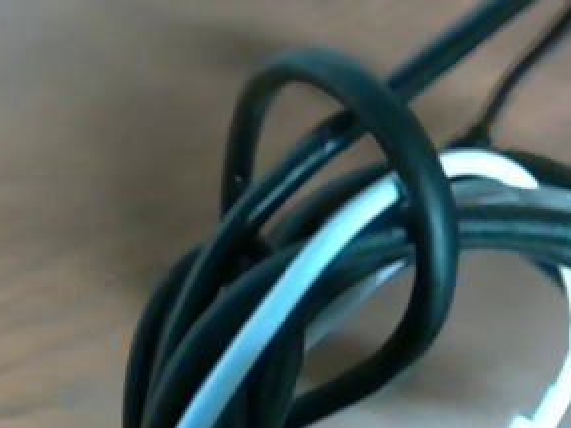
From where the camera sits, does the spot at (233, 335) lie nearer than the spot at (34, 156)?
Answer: Yes
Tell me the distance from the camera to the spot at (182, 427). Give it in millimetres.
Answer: 72mm
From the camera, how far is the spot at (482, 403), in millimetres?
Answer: 233mm
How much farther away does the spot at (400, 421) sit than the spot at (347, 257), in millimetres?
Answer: 148mm
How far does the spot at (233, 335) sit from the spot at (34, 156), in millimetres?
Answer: 212mm
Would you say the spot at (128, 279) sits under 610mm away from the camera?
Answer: Yes
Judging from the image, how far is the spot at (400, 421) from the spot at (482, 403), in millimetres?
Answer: 28mm
